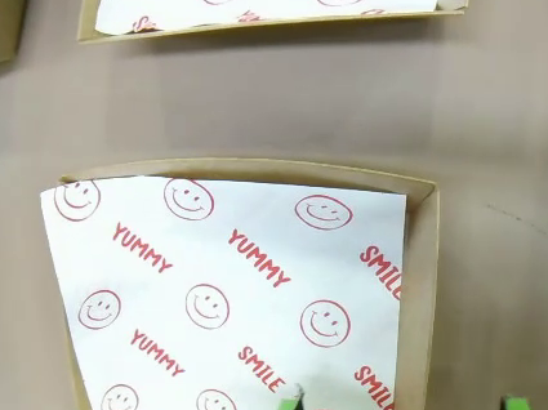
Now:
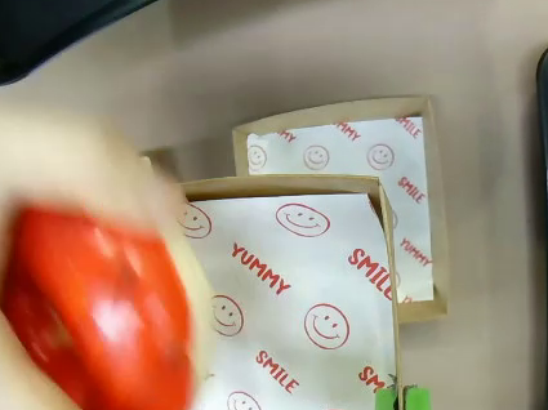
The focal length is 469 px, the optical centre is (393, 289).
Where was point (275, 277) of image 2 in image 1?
moved
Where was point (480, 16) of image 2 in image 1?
out of view
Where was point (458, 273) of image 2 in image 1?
[492, 1]
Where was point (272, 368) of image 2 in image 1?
moved
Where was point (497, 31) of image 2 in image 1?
out of view
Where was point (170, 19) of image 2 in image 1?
out of view
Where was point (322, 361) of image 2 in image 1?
moved
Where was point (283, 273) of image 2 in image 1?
moved
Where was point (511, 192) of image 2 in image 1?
out of view
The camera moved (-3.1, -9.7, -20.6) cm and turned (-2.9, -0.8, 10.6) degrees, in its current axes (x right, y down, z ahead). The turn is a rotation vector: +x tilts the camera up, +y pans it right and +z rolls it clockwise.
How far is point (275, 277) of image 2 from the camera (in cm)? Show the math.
Same point in image 1: it moved, so can't triangulate
Depth by eye ≈ 15.1 cm
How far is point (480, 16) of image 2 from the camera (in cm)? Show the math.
Same point in image 1: out of view, so can't triangulate
Depth by eye ≈ 28.0 cm
